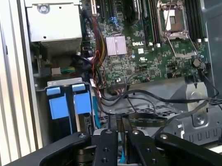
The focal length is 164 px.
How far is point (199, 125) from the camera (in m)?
0.319
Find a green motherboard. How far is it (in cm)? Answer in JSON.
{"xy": [138, 49], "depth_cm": 38.3}
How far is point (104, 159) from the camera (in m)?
0.082
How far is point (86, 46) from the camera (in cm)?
34.5
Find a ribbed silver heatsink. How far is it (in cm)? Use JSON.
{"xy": [116, 45], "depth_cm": 36.5}
